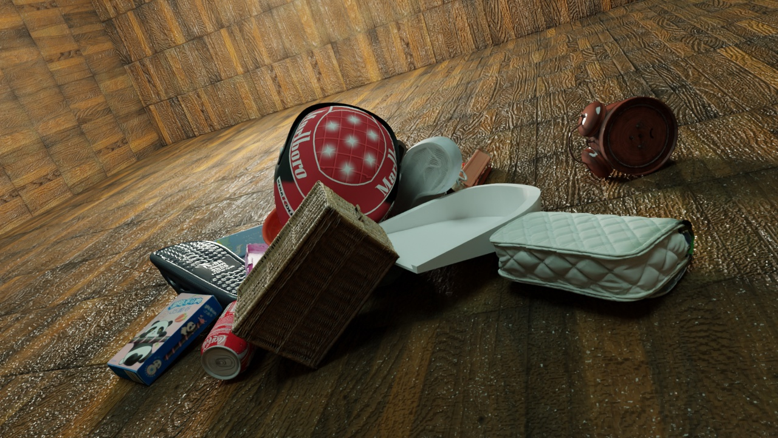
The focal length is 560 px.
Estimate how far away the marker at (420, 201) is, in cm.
104.8
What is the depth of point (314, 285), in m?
0.625
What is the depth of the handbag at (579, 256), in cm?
64.0
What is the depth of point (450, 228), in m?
0.757
